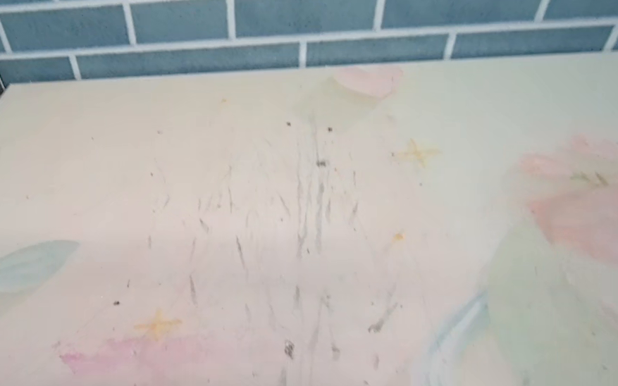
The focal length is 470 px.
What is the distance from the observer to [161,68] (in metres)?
0.449

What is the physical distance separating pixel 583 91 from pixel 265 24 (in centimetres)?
24.4

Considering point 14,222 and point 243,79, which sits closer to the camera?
point 14,222

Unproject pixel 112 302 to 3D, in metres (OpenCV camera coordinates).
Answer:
(-0.105, 0.055, 0.233)

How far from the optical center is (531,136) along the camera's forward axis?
1.164 ft

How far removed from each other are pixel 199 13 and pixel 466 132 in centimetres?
24.0

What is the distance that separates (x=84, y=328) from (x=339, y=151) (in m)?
0.197

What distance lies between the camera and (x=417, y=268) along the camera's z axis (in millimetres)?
264

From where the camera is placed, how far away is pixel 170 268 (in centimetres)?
25.3

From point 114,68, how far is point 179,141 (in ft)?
0.533

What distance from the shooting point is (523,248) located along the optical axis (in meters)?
0.279

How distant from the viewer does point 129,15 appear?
418mm

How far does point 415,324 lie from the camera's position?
0.238 metres

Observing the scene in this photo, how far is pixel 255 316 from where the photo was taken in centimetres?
23.3

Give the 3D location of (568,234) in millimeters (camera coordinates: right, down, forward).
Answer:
(132, 23, 289)

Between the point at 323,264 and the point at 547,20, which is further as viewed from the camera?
the point at 547,20

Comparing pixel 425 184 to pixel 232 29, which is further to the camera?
pixel 232 29

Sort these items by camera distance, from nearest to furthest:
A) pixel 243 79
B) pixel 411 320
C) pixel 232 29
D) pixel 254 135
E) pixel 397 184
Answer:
pixel 411 320, pixel 397 184, pixel 254 135, pixel 243 79, pixel 232 29

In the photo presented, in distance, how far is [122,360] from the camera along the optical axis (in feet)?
0.684

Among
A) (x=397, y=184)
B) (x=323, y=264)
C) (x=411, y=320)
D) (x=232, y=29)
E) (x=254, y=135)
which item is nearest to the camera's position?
(x=411, y=320)

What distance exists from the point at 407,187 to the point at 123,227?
0.577 ft

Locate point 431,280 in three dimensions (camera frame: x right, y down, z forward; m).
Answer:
(0.058, 0.043, 0.259)

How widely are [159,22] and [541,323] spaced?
14.27 inches
